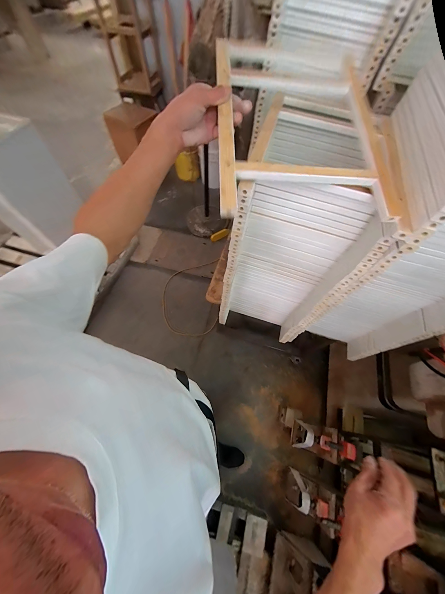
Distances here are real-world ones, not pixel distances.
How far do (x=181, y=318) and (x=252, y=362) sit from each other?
0.643 meters

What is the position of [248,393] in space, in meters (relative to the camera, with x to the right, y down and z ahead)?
(0.179, 0.671, 1.448)

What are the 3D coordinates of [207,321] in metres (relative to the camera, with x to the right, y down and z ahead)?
(-0.119, 0.193, 1.661)

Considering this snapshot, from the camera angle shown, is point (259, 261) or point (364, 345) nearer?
point (259, 261)

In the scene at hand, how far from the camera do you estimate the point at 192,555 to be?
0.646 feet

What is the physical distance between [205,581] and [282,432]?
1356mm

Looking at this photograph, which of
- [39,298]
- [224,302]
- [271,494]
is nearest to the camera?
[39,298]

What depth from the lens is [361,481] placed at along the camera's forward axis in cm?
35.4

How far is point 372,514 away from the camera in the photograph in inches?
12.31

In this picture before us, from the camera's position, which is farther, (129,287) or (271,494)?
(129,287)

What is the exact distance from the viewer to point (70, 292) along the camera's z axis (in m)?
0.261

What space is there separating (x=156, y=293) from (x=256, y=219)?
4.815ft

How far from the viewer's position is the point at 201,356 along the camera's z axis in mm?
1525

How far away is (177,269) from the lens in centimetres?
192.4

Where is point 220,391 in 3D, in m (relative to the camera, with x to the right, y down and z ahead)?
(-0.011, 0.667, 1.470)

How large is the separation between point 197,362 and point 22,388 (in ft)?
4.599

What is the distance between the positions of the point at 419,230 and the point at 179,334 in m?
1.479

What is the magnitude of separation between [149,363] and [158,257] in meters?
1.753

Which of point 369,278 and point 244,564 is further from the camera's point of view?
point 244,564

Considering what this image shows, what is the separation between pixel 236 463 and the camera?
1.221 m

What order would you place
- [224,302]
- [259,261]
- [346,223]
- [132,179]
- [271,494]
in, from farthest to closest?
[271,494], [224,302], [259,261], [346,223], [132,179]

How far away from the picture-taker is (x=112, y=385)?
233mm

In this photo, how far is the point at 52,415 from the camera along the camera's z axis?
0.164 metres
